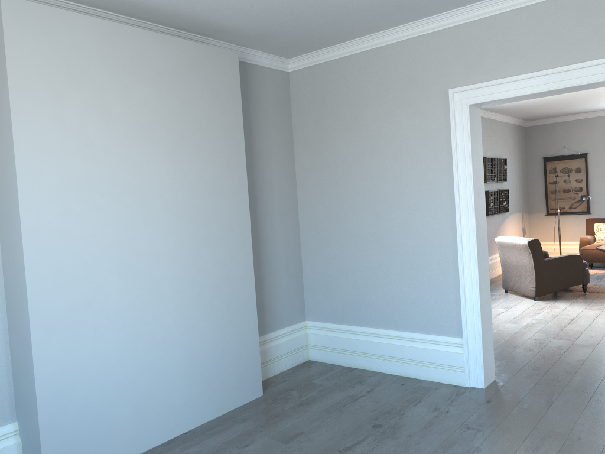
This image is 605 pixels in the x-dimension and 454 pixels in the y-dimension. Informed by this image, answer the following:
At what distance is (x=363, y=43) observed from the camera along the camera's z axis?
424cm

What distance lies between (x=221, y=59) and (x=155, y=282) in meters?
1.67

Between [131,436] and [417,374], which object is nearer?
[131,436]

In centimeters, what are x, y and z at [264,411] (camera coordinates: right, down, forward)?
(-27, 133, 371)

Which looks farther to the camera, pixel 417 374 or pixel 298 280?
pixel 298 280

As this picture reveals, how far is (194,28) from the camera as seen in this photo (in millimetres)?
3720

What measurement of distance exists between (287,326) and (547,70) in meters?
2.88

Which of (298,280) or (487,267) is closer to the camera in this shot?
(487,267)

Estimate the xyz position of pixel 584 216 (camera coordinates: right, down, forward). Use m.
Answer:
(5.29, -0.13, 9.85)

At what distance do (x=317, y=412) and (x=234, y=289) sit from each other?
104 cm

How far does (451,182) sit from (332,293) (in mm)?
1469

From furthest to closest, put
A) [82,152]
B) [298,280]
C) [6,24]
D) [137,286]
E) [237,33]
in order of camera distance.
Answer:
1. [298,280]
2. [237,33]
3. [137,286]
4. [82,152]
5. [6,24]

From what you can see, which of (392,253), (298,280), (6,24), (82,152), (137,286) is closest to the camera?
(6,24)

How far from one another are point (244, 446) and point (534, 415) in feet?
6.05

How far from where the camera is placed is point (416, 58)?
4003 millimetres

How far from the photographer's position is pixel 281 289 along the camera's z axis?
4.64m

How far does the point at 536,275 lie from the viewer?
6633mm

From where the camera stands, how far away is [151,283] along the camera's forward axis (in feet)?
10.7

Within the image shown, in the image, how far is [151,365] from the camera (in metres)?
3.26

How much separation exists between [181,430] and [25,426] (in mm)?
951

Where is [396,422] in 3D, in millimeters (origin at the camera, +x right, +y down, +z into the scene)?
(604, 1278, 3361)

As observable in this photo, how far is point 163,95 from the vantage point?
11.1 feet

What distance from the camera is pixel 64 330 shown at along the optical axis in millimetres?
2837
